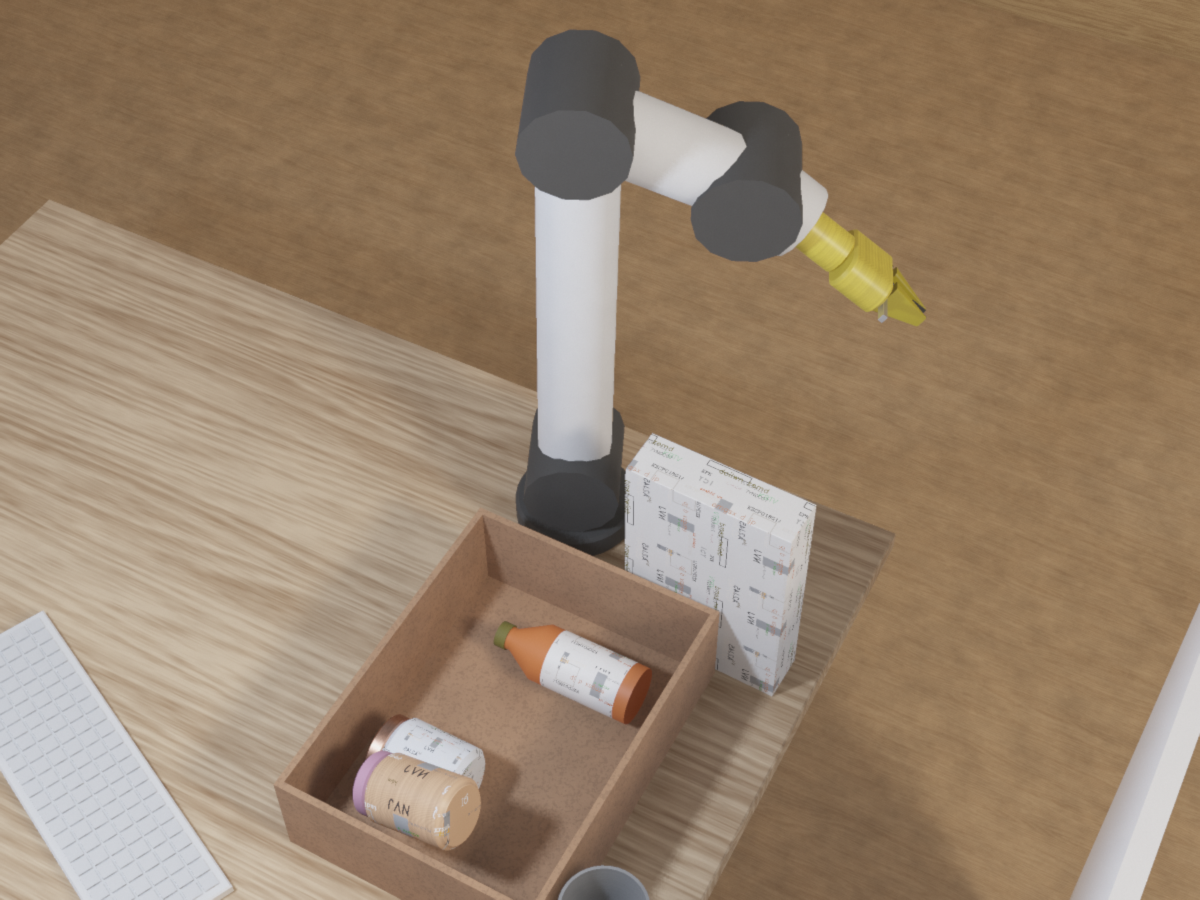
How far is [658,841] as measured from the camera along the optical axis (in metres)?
1.863

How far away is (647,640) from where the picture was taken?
6.577 ft

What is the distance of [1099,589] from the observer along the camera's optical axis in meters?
3.227

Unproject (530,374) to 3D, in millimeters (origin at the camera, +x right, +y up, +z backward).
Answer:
(-140, 152, -3575)

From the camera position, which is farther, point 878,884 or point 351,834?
point 878,884

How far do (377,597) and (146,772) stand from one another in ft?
1.081

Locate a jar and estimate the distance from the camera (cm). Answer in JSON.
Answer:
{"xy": [417, 799], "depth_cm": 172.7}

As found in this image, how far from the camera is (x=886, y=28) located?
14.096 feet

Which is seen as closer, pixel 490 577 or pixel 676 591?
pixel 676 591

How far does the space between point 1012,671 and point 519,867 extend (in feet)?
4.951

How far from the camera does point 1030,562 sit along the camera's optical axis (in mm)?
3267

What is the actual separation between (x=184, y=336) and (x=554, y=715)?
0.766 m

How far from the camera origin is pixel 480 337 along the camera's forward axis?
3642mm

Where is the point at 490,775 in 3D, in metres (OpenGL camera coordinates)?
(-0.118, -0.351, -1.911)

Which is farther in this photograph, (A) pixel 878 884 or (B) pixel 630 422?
(B) pixel 630 422

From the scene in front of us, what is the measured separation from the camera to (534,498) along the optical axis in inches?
80.06

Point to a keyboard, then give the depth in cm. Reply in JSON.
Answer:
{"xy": [91, 780], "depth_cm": 189.4}

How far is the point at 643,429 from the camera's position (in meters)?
3.480

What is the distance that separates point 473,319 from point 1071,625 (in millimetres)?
1347
